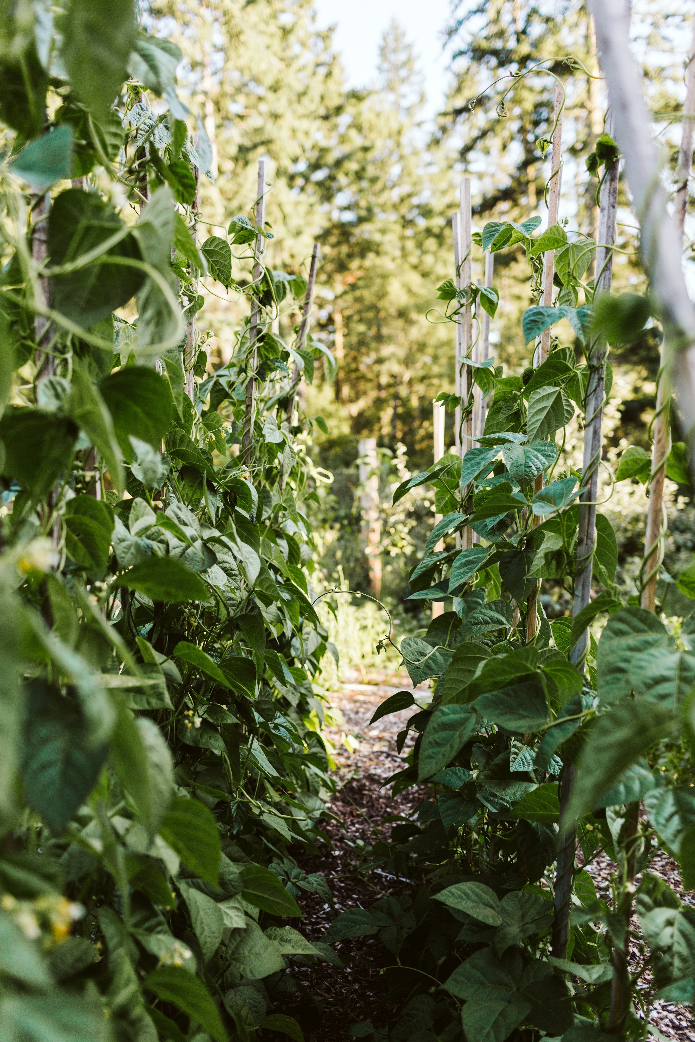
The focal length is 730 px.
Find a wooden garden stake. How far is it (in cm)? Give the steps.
Location: (583, 530)
Edge pixels: (559, 956), (608, 124)
Size in the image = √((608 − 559)² + (956 − 124)²) = 833 px
True size ≈ 170.0 cm
Depth = focal length × true size ÷ size in the image = 730 × 170.0 ÷ 833 = 149.0 cm
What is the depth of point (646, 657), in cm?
114.3
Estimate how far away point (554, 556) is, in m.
1.659
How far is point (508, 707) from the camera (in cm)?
138.0
